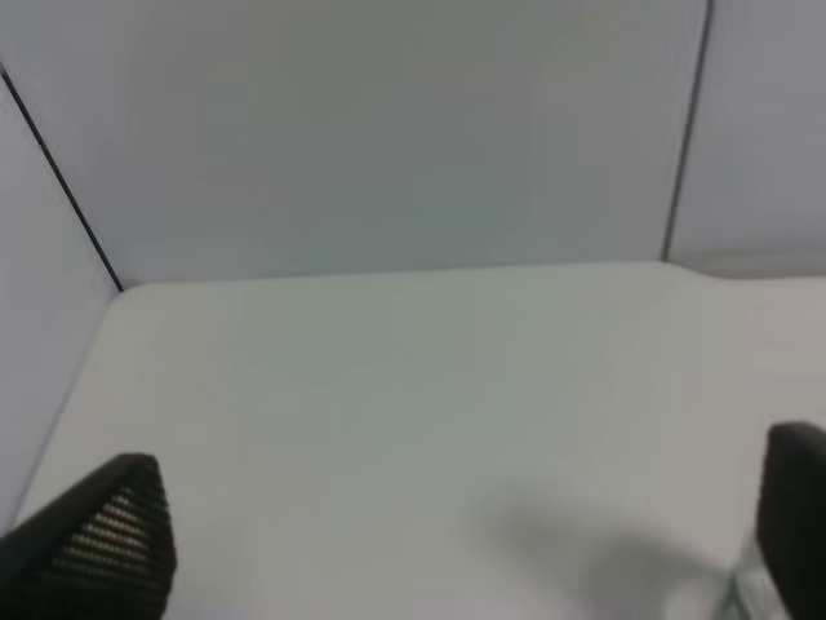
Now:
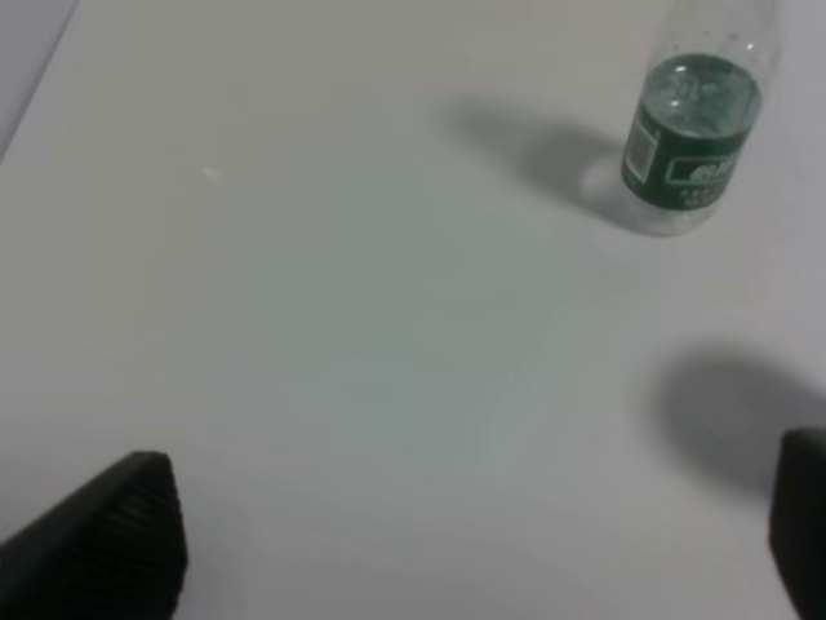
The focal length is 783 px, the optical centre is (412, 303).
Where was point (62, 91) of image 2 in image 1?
[26, 507]
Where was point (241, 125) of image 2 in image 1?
[234, 548]
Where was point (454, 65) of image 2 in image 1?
[484, 433]
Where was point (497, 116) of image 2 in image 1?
[543, 513]
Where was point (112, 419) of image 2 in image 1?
out of view
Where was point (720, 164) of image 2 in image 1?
out of view
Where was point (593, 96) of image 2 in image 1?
[656, 474]
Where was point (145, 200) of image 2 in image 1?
out of view
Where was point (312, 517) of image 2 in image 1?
out of view
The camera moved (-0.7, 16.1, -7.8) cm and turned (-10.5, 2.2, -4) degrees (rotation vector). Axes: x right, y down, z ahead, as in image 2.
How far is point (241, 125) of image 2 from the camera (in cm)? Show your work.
In image 1: (234, 548)
Lens distortion: small
With the camera's turn undone = (234, 548) rotated by (10.5, -2.2, 4) degrees = (198, 386)
Parallax in y = 386 - 125 = 261 px
Pixels from centre = 386 - 303 = 83 px
Depth = (focal length * move down - pixels from centre * move ahead) / parallax = (783 * 16.1 - 83 * (-7.8)) / 261 = (12606.3 - (-647.4)) / 261 = 13253.7 / 261 = 50.8 cm
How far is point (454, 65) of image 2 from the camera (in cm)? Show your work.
In image 1: (484, 433)
Lens distortion: small
With the camera's turn undone = (484, 433) rotated by (10.5, -2.2, 4) degrees = (449, 292)
Parallax in y = 292 - 65 = 227 px
Pixels from centre = 292 - 303 = -11 px
Depth = (focal length * move down - pixels from centre * move ahead) / parallax = (783 * 16.1 - (-11) * (-7.8)) / 227 = (12606.3 - 85.8) / 227 = 12520.5 / 227 = 55.2 cm
